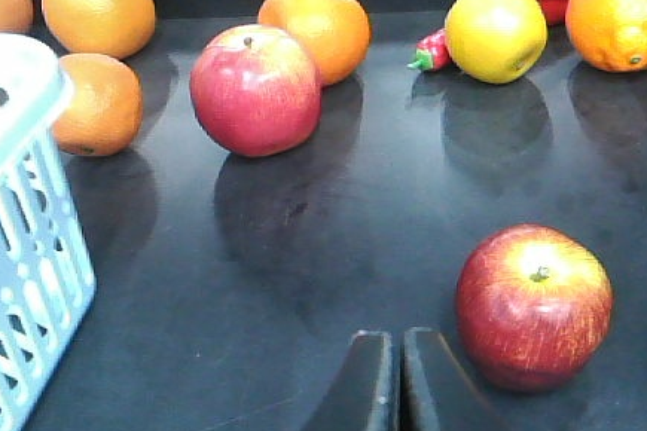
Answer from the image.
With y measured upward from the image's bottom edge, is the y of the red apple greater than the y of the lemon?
No
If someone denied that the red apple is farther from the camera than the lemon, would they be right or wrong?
Right
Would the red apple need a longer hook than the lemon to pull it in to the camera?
No
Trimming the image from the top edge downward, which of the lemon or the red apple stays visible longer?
The red apple
